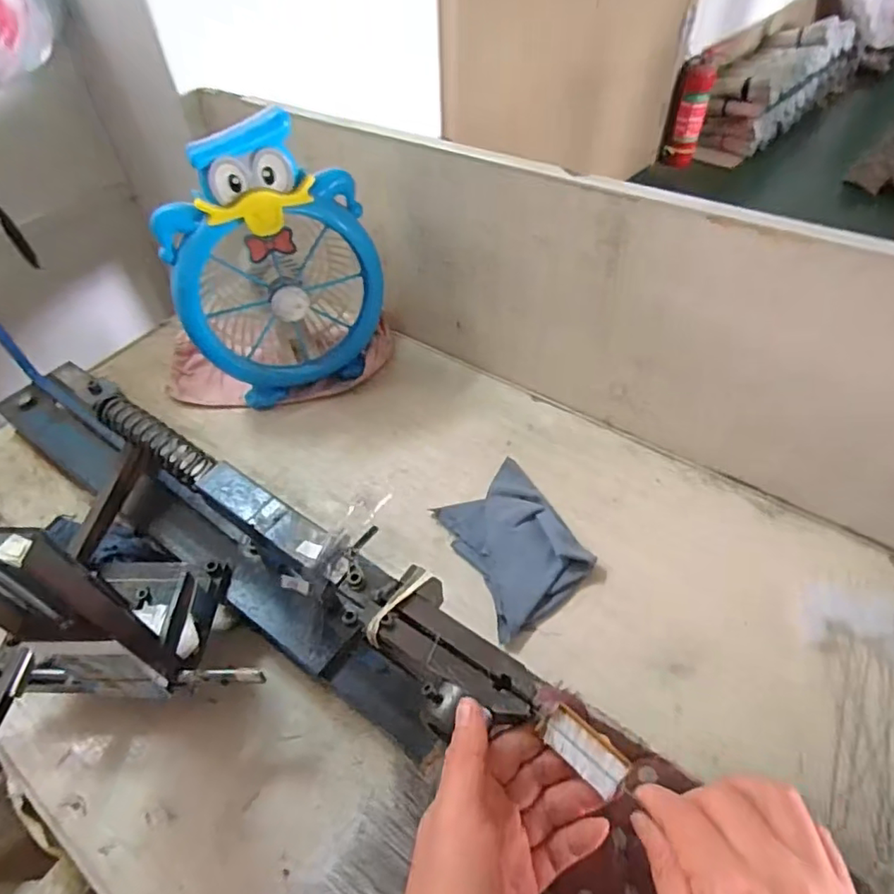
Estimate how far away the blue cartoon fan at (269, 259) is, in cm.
65.3
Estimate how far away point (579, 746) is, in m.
0.307
